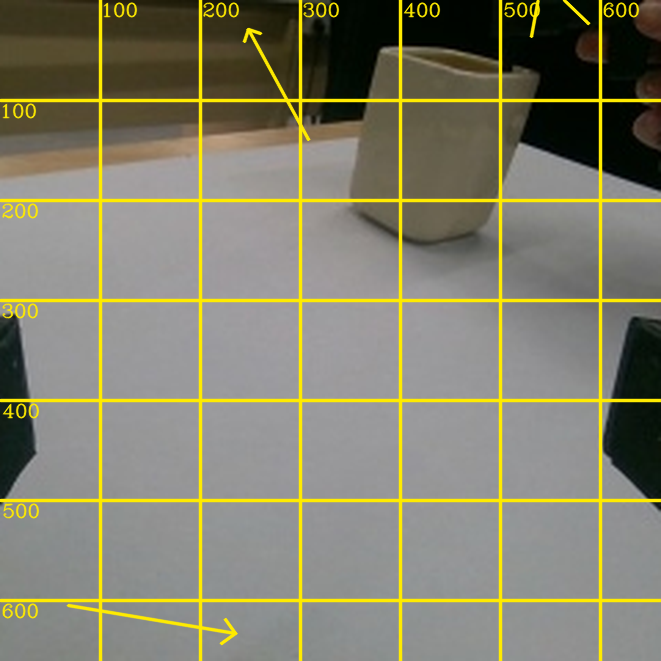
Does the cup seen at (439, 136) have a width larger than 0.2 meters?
no
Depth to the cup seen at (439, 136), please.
around 0.355 meters
